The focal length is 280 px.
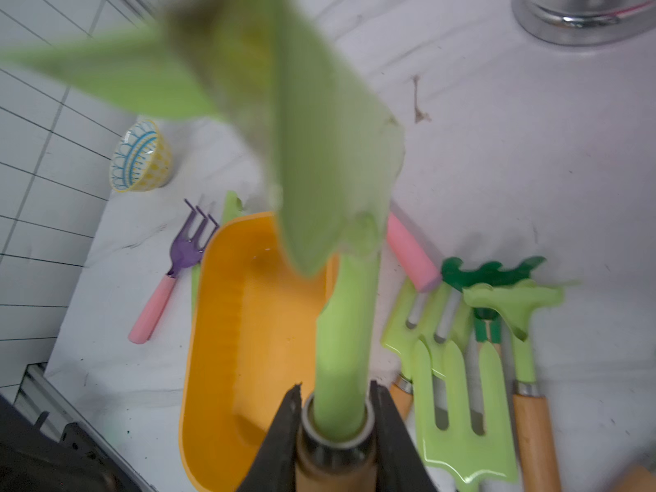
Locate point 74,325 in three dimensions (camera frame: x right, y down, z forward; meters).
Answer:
(-0.466, 0.137, 0.524)

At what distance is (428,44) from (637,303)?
0.32 metres

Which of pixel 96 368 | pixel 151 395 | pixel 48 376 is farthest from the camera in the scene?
pixel 48 376

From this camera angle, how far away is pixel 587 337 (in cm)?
20.3

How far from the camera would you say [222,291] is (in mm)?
343

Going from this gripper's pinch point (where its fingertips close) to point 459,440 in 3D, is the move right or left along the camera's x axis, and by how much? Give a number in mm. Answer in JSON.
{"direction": "right", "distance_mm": 98}

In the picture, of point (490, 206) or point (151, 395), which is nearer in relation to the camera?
point (490, 206)

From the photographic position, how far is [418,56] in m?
0.33

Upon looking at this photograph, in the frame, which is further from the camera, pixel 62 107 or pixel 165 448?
pixel 62 107

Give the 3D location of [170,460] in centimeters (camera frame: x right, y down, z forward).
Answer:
(-19.8, 25.2, 35.4)

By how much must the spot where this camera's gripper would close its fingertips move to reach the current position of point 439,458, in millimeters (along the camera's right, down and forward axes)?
(83, 103, 116)

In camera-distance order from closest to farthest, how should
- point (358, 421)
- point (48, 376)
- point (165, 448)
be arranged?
point (358, 421) → point (165, 448) → point (48, 376)

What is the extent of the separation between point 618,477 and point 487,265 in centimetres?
15.4

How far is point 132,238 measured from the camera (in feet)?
1.67

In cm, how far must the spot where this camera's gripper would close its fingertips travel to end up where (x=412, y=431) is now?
19.2

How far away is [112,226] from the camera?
0.55m

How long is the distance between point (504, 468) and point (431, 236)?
0.18 metres

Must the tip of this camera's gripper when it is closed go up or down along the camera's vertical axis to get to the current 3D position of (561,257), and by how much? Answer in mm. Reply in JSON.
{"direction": "up", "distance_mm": 42}

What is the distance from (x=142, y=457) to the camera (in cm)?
37.5

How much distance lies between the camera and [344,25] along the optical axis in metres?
0.40

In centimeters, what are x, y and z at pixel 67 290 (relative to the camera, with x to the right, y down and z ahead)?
(-53.9, 8.7, 59.1)

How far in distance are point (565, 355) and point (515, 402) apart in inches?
2.12

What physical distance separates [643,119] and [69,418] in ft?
2.60

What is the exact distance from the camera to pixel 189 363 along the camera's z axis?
30.1 cm

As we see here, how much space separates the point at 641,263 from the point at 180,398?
495mm

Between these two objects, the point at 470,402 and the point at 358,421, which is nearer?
the point at 358,421

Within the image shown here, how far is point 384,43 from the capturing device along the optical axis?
360 millimetres
